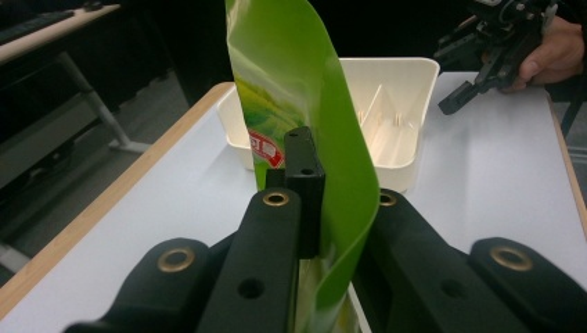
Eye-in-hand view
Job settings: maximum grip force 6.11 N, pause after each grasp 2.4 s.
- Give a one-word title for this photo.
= Grasping
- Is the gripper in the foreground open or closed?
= It is closed on the green bag.
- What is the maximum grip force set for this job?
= The maximum grip force is 6.11 N.
- For the log: distance between the spot at pixel <68, 88> and the divided tray near <409, 89>? Report lengths in m. Number only.
= 2.09
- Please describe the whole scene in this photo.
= A black gripper holds a shiny green bag upright over a white table with a wooden edge. Behind the bag is a cream plastic container with a divider, and at the upper right a hand is next to another black gripper. The background is dark, with part of another desk at the left.
